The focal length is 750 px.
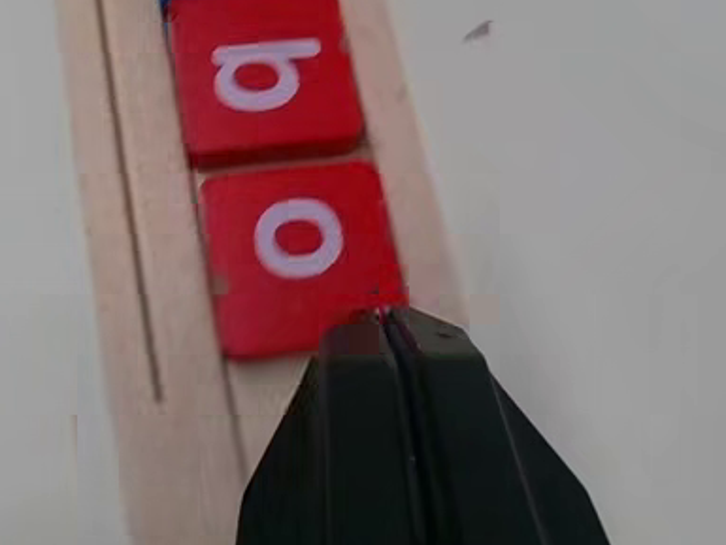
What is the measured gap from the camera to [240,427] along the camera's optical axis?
0.110 meters

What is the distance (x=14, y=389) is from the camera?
114mm

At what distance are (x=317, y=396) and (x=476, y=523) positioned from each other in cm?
2.0

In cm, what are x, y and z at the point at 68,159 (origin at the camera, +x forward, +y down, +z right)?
(12.5, -2.0, -5.1)

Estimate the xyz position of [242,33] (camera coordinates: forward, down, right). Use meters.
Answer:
(0.116, -0.038, -0.019)

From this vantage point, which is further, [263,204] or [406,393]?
[263,204]

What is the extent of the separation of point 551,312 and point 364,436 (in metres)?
0.079

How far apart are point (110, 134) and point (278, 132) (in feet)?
0.094

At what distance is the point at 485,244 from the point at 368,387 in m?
0.072

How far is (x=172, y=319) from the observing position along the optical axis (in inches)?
4.45

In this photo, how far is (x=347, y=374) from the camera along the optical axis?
7.2cm

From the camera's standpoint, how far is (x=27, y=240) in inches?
4.74

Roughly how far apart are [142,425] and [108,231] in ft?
0.102

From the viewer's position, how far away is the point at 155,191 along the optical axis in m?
0.117

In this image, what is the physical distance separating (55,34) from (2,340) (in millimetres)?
56

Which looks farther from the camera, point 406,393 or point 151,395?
point 151,395

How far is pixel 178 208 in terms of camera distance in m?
0.116

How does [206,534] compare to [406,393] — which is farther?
[206,534]

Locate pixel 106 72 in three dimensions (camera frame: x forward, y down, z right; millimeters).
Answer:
(121, -33, -43)

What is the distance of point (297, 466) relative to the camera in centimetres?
7.2

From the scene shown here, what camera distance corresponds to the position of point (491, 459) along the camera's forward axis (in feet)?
0.221
